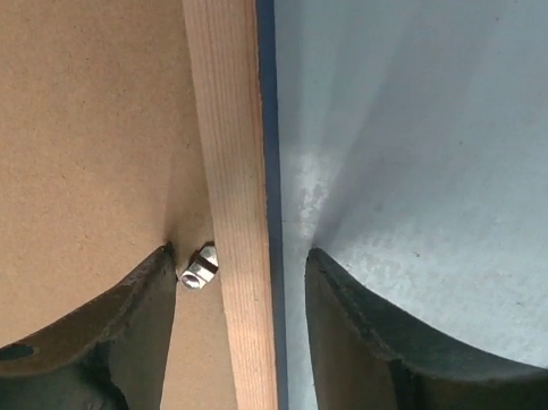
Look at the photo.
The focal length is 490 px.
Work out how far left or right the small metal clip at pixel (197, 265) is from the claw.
Left 0.5 inches

